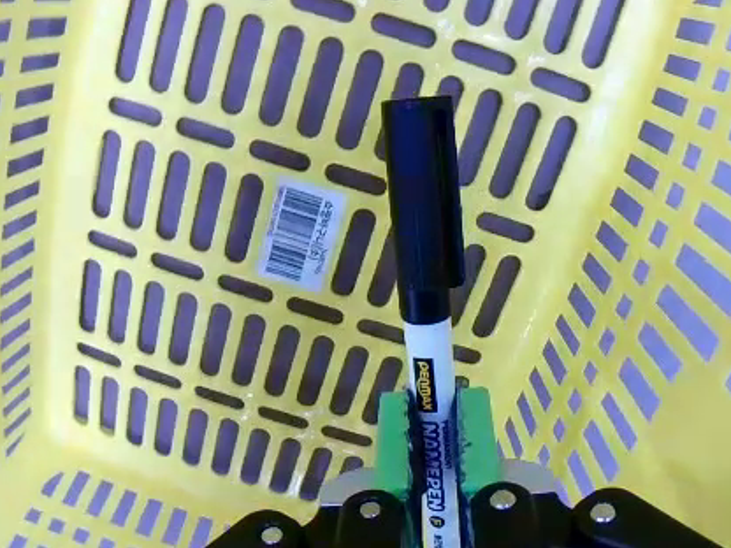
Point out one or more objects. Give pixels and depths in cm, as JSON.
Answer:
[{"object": "basket", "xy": [716, 392], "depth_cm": 13.0}, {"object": "marker", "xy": [426, 223], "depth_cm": 12.8}]

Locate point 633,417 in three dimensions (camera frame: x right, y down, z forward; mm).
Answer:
(72, 40, 160)

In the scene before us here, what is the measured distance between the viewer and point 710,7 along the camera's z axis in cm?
15.7

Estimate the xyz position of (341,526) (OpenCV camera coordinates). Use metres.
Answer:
(-0.004, 0.041, 0.099)

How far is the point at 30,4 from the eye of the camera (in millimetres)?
164

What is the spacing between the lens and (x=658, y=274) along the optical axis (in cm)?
16.3

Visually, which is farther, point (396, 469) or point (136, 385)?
point (136, 385)

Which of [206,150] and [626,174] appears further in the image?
[206,150]

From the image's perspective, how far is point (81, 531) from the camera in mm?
243

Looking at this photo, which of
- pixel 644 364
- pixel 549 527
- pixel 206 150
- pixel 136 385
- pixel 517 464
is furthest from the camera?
pixel 136 385

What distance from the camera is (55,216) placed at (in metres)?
0.23

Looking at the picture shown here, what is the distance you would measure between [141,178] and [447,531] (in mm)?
162

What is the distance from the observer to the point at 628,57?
19.2 cm

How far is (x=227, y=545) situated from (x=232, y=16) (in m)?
0.17

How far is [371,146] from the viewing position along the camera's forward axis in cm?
21.1

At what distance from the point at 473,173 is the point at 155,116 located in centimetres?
11.4

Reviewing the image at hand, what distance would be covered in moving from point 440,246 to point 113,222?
5.93 inches

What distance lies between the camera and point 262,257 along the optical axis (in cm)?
23.0
